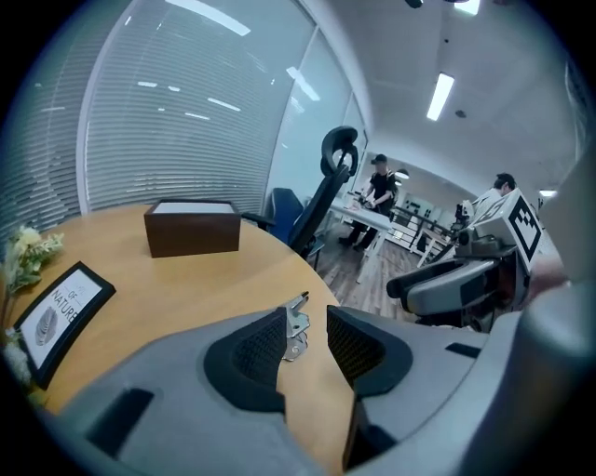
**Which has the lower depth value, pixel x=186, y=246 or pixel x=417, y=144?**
Going with pixel x=186, y=246.

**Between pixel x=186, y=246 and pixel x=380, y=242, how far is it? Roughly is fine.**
approx 1.5m

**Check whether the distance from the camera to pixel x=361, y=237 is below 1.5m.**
No.

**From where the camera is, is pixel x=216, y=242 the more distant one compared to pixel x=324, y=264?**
No.

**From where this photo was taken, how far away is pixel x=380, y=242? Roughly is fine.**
Somewhere near 1.3m.

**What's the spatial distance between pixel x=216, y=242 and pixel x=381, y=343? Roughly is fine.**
roughly 0.3m

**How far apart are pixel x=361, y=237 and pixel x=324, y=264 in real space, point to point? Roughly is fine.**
I get 1.2m.

